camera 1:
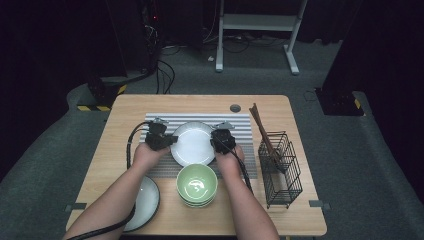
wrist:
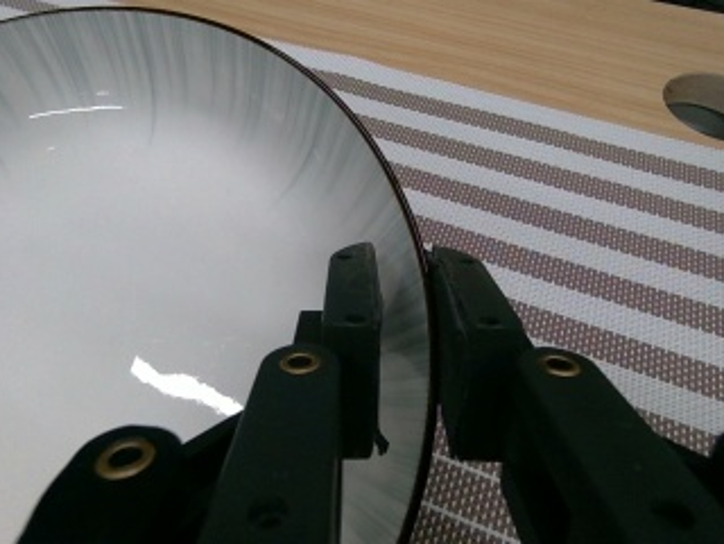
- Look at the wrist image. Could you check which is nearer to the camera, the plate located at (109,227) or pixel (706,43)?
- The plate located at (109,227) is nearer.
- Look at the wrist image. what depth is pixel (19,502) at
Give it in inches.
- 4.2 in.
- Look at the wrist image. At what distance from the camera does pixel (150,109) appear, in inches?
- I'd estimate 5.5 in.
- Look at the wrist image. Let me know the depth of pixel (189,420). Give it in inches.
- 4.4 in from the camera.
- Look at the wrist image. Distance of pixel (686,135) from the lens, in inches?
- Around 8.3 in.
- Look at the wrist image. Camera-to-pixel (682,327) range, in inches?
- Maybe 6.2 in.
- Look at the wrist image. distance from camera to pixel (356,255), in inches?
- That's 3.8 in.
